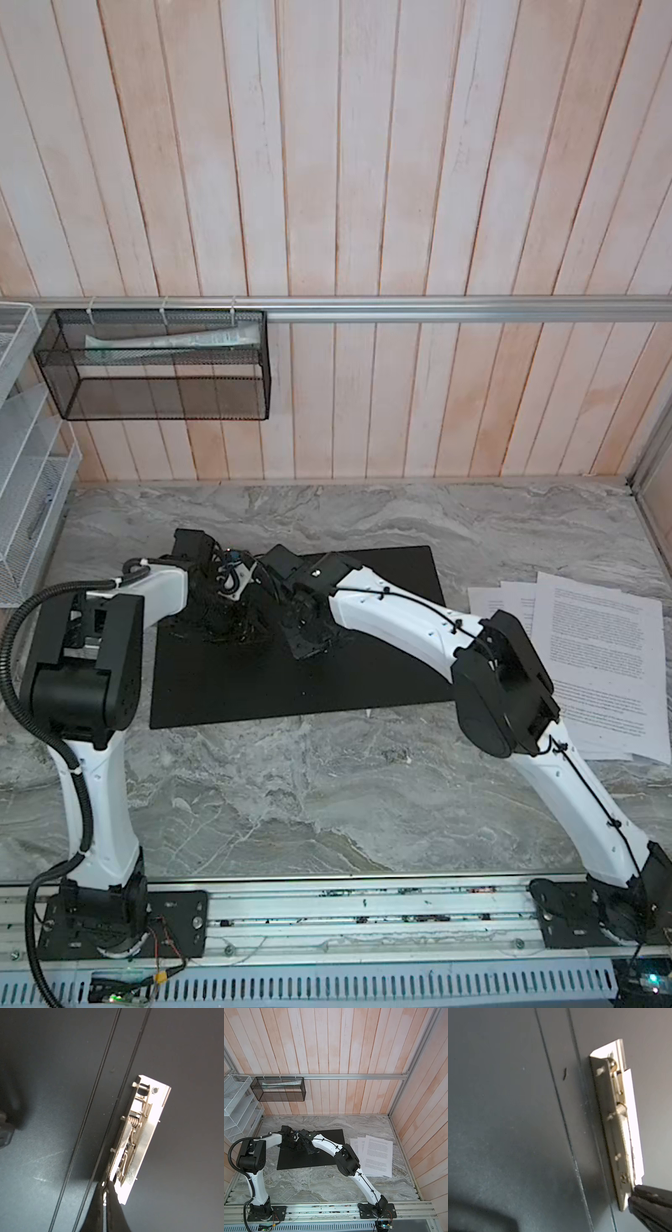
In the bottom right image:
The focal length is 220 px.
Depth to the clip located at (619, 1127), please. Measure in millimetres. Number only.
126
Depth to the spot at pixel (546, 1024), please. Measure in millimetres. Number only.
100
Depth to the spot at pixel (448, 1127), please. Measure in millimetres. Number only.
70
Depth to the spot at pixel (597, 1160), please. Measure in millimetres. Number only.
130
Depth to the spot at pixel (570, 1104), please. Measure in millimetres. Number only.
112
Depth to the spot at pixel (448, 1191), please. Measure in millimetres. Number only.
70
